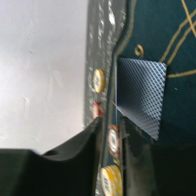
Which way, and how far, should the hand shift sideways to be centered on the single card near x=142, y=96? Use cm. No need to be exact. right by 3 centimetres
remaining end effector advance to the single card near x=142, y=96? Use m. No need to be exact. around 0.03 metres
